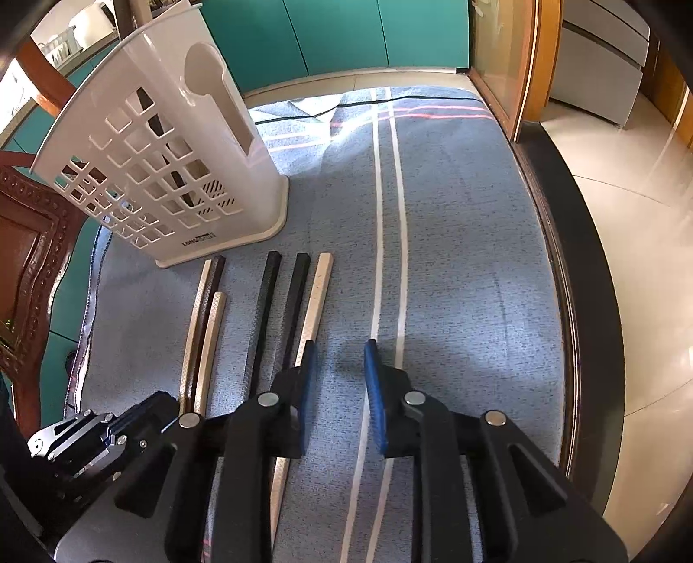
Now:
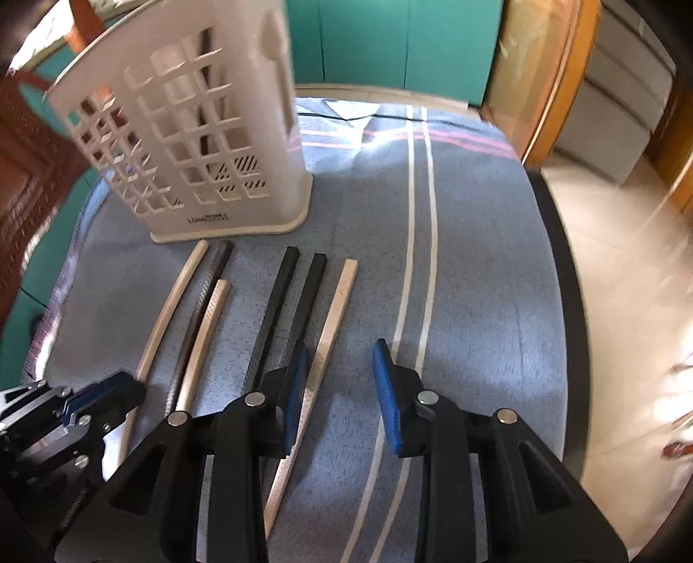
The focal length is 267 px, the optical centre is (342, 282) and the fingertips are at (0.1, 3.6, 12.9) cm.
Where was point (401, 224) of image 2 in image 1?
[369, 211]
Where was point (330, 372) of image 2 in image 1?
[316, 362]
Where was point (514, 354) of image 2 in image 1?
[497, 325]
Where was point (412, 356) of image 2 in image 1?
[392, 339]
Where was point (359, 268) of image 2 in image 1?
[334, 260]
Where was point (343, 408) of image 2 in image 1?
[330, 395]
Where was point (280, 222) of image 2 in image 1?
[261, 230]
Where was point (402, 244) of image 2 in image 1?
[372, 230]
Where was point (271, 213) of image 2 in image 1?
[250, 223]
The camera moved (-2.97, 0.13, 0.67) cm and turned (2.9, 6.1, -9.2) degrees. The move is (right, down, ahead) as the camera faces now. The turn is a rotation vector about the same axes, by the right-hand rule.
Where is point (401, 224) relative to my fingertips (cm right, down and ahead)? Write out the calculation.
Match in image 1: (369, 211)
Lens distortion: small
Corrected for the turn = (369, 211) rotated by (-2.9, -6.1, 9.2) degrees = (350, 229)
Shift in x = 350 - 401 = -51 px
Pixels from centre = 350 - 342 = 8 px
Depth = (focal length * move right - pixels from centre * move ahead) / shift = (267 * (-2.97) - 8 * 0.67) / (-51) = (-792.99 - 5.36) / (-51) = -798.35 / (-51) = 15.7 cm
Right of the camera ~ 3.6 cm
Down from the camera ~ -3.5 cm
Offset = (right, down, depth) - fingertips = (3.6, -3.5, 15.7) - (0.1, 3.6, 12.9) = (3.5, -7.1, 2.8) cm
Between the fingers? no
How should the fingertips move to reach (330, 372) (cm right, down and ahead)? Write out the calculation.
Match in image 1: (316, 362)
Lens distortion: small
Corrected for the turn = (316, 362) rotated by (-2.9, -6.1, 9.2) degrees = (272, 371)
Shift in x = 272 - 330 = -58 px
Pixels from centre = 272 - 342 = -70 px
Depth = (focal length * move right - pixels from centre * move ahead) / shift = (267 * (-2.97) - (-70) * 0.67) / (-58) = (-792.99 - (-46.9)) / (-58) = -746.09 / (-58) = 12.9 cm
Right of the camera ~ -0.6 cm
Down from the camera ~ 4.5 cm
Offset = (right, down, depth) - fingertips = (-0.6, 4.5, 12.9) - (0.1, 3.6, 12.9) = (-0.7, 0.9, 0.0) cm
Between the fingers? yes
